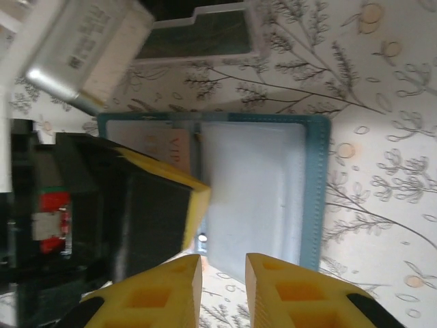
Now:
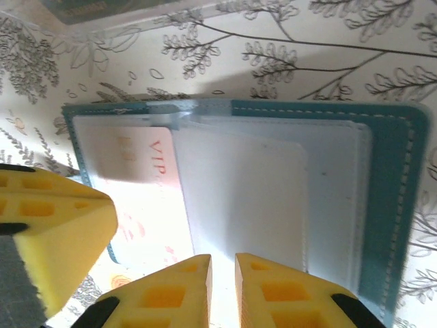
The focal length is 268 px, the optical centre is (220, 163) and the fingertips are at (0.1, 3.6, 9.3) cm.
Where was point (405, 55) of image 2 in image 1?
[321, 96]
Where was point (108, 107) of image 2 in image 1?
[137, 115]
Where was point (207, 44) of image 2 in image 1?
[214, 81]
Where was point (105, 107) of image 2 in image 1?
[135, 115]
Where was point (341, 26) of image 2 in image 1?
[291, 79]
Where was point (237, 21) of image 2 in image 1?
[234, 70]
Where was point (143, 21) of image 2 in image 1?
[174, 63]
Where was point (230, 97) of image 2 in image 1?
[227, 112]
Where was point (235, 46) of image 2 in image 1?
[232, 84]
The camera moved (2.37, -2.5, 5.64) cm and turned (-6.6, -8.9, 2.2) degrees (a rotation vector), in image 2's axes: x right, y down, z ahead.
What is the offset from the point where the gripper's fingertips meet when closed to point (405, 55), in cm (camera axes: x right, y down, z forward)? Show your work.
In image 1: (321, 96)
Lens distortion: small
Without the rotation = (321, 96) rotated by (6.6, 8.9, -2.2) degrees = (374, 50)
Shift in x = 374 - 405 = -31 px
Pixels from centre = 374 - 220 = 154 px
Depth = (focal length * move right - pixels from centre * move ahead) / shift = (268 * 2.37 - 154 * 5.64) / (-31) = (635.16 - 868.56) / (-31) = -233.4 / (-31) = 7.5 cm
Right of the camera = (x - centre x) * depth / focal length = (405 - 220) * 7.5 / 268 = 5.2 cm
Down from the camera = (y - centre y) * depth / focal length = (55 - 163) * 7.5 / 268 = -3.0 cm
From the fingertips = (right, down, depth) - fingertips = (5.2, -3.0, 7.5) - (0.1, 3.6, 9.3) = (5.1, -6.6, -1.8) cm
Is that point where the fingertips would close? no
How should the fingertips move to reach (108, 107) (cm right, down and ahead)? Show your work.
In image 1: (137, 115)
Lens distortion: small
Without the rotation = (137, 115) rotated by (6.6, 8.9, -2.2) degrees = (177, 87)
Shift in x = 177 - 108 = 69 px
Pixels from centre = 177 - 220 = -43 px
Depth = (focal length * move right - pixels from centre * move ahead) / shift = (268 * 2.37 - (-43) * 5.64) / 69 = (635.16 - (-242.52)) / 69 = 877.68 / 69 = 12.7 cm
Right of the camera = (x - centre x) * depth / focal length = (108 - 220) * 12.7 / 268 = -5.3 cm
Down from the camera = (y - centre y) * depth / focal length = (107 - 163) * 12.7 / 268 = -2.7 cm
From the fingertips = (right, down, depth) - fingertips = (-5.3, -2.7, 12.7) - (0.1, 3.6, 9.3) = (-5.4, -6.3, 3.4) cm
Is that point where the fingertips would close? no
